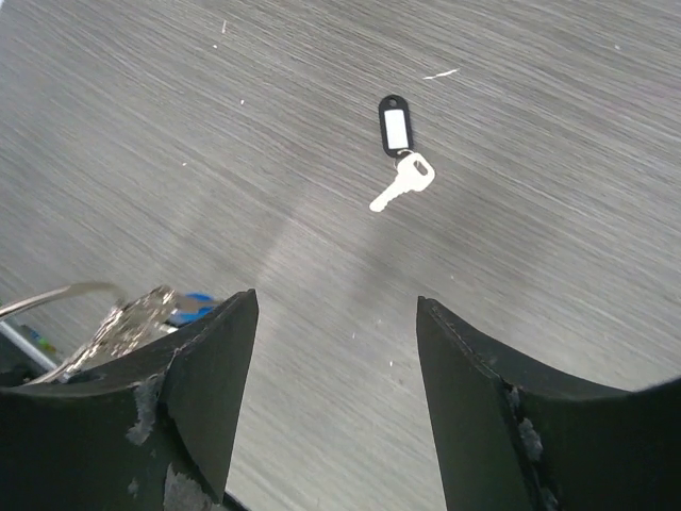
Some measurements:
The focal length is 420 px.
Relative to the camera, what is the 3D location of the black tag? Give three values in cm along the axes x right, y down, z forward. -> (3.8, -10.6, 30.1)
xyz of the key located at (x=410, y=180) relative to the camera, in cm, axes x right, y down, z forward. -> (5.0, -5.4, 30.4)
